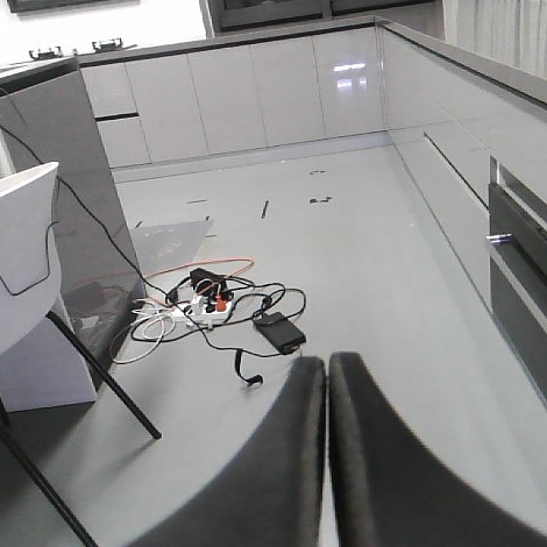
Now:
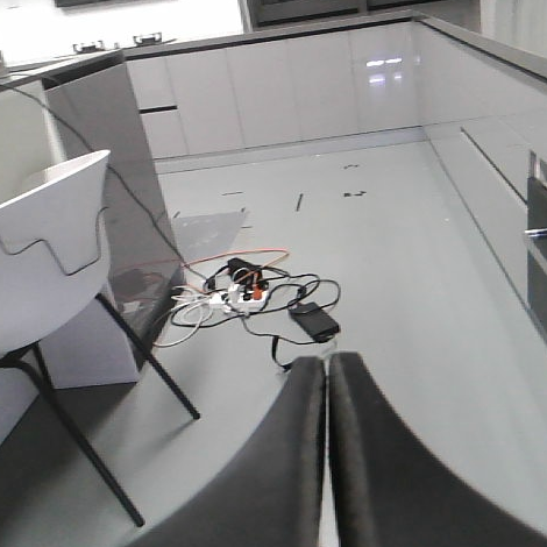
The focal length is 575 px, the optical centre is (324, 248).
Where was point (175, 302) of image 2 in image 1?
[135, 315]
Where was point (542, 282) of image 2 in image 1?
[505, 288]
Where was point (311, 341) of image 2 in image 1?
[276, 353]
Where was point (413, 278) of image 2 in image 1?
[379, 285]
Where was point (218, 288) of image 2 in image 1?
[180, 300]
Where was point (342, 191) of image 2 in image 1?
[308, 197]
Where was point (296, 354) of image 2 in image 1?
[261, 366]
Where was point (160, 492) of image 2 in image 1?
[118, 518]
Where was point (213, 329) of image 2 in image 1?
[175, 344]
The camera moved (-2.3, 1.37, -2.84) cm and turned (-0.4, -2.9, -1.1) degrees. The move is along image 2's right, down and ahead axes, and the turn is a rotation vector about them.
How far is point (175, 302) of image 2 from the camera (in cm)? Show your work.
Match in image 1: (135, 315)
Lens distortion: small
With the camera's turn undone = (135, 315) rotated by (0.4, 2.9, 1.1) degrees = (166, 307)
Shift in x = 166 − 175 = -9 px, too small to triangulate
Depth by eye ≈ 217.2 cm
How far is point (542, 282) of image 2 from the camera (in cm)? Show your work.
Match in image 1: (505, 288)
Lens distortion: small
With the camera's turn undone = (505, 288) rotated by (0.4, 2.9, 1.1) degrees = (537, 288)
Shift in y = 288 − 282 = 6 px, too small to triangulate
Depth by eye ≈ 150.0 cm
